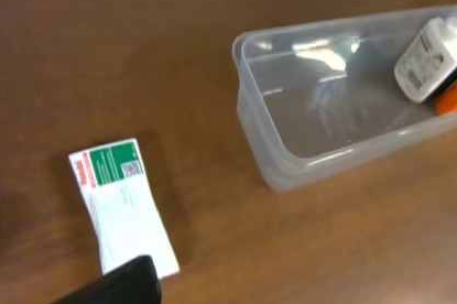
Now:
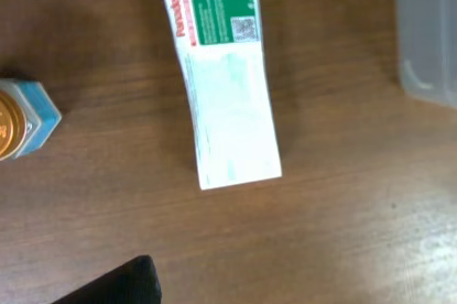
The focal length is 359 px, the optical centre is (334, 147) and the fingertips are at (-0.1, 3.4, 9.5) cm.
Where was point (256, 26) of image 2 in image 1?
[140, 166]
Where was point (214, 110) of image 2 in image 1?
[114, 228]
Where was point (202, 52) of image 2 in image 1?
[101, 190]
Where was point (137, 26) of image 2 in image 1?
[53, 195]
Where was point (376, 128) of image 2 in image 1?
[258, 221]
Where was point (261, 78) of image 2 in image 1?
[148, 197]
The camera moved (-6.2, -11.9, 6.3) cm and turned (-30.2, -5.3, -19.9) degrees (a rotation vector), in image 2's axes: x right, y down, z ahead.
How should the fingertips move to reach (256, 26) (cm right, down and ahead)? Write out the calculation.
Same point in image 1: (140, 166)
Lens distortion: small
With the camera's turn undone = (140, 166) rotated by (30.2, 5.3, 19.9) degrees = (193, -105)
Disparity in y = -105 − 26 = -131 px
Pixels from centre = -105 − 147 = -252 px
Depth = (focal length × move down − pixels from centre × move ahead) / disparity = (359 × (-11.9) − (-252) × 6.3) / (-131) = (-4272.1 − (-1587.6)) / (-131) = -2684.5 / (-131) = 20.5 cm
Right of the camera = (x − centre x) × depth / focal length = (256 − 334) × 20.5 / 359 = -4.5 cm
Down from the camera = (y − centre y) × depth / focal length = (26 − 147) × 20.5 / 359 = -6.9 cm
Offset = (right, down, depth) − fingertips = (-4.5, -6.9, 20.5) − (-0.1, 3.4, 9.5) = (-4.4, -10.3, 11.0) cm
Between the fingers? no
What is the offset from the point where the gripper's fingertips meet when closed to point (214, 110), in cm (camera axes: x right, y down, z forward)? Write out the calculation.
Same point in image 1: (114, 228)
Lens distortion: small
With the camera's turn undone = (114, 228) rotated by (30.2, 5.3, 19.9) degrees = (162, -40)
Disparity in y = -40 − 110 = -150 px
Pixels from centre = -40 − 147 = -187 px
Depth = (focal length × move down − pixels from centre × move ahead) / disparity = (359 × (-11.9) − (-187) × 6.3) / (-150) = (-4272.1 − (-1178.1)) / (-150) = -3094 / (-150) = 20.6 cm
Right of the camera = (x − centre x) × depth / focal length = (214 − 334) × 20.6 / 359 = -6.9 cm
Down from the camera = (y − centre y) × depth / focal length = (110 − 147) × 20.6 / 359 = -2.1 cm
Offset = (right, down, depth) − fingertips = (-6.9, -2.1, 20.6) − (-0.1, 3.4, 9.5) = (-6.8, -5.5, 11.1) cm
Between the fingers? no
